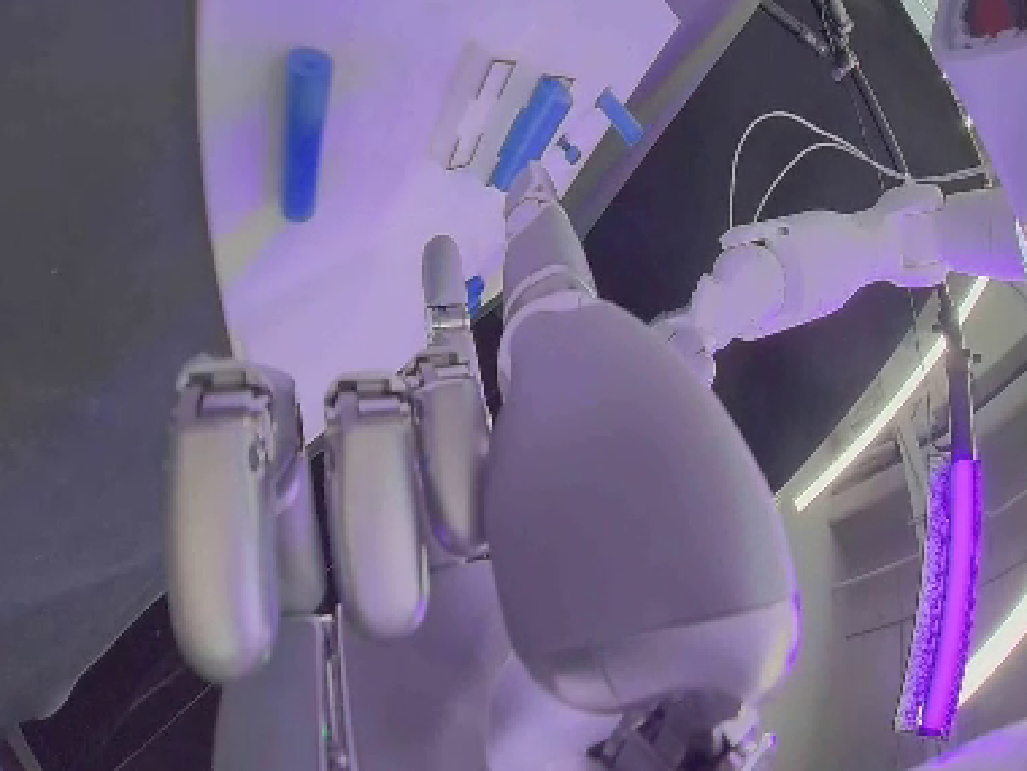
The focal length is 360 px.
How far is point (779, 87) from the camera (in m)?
0.534
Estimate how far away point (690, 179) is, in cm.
68.6
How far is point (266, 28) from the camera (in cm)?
6.9
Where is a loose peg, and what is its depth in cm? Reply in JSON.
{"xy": [301, 131], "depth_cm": 9.1}
